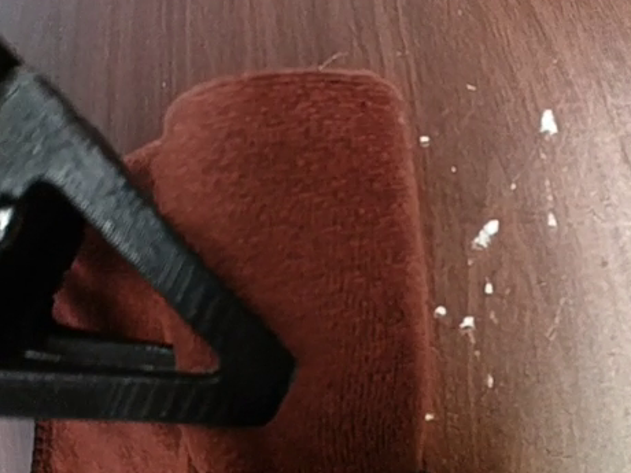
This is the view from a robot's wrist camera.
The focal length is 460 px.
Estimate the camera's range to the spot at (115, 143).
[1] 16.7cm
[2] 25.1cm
1
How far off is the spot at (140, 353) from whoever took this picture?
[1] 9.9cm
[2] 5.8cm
1
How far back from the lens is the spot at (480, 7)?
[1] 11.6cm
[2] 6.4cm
1
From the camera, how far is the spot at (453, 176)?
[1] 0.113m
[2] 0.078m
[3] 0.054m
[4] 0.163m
1
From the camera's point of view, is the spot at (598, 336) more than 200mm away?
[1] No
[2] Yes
1
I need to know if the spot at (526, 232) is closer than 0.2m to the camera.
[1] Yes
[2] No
1
